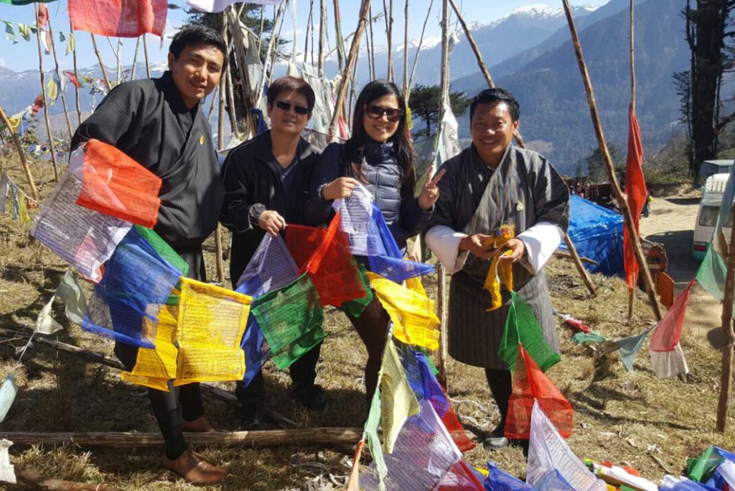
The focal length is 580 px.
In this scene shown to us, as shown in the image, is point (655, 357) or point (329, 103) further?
point (329, 103)

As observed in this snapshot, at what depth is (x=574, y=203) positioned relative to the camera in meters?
11.6

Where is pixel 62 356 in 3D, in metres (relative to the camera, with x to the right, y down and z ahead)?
(-1.53, 0.56, 2.93)

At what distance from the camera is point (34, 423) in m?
2.31

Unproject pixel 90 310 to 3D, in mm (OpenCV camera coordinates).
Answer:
(-811, 191, 1706)

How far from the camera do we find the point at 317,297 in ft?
6.33

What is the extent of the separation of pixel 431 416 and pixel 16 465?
4.49 feet

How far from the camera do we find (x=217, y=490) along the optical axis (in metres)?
1.91

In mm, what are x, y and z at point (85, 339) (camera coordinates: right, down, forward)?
(-1536, 513, 3180)

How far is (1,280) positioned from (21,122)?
322 cm

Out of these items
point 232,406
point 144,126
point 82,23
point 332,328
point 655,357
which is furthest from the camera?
point 332,328

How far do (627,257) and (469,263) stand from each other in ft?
6.27

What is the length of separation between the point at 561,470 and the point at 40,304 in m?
3.18

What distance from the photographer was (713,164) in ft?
47.1

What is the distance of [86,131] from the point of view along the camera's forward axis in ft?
5.14

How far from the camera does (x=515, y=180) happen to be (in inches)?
80.7

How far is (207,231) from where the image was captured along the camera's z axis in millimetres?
1857

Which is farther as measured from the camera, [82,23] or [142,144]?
[82,23]

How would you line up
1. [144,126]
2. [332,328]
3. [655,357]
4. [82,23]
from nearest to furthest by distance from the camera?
1. [144,126]
2. [82,23]
3. [655,357]
4. [332,328]

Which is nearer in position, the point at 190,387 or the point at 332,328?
the point at 190,387

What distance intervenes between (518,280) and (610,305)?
9.30ft

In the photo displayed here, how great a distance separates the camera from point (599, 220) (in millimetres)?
11211

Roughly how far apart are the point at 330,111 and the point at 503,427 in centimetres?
256
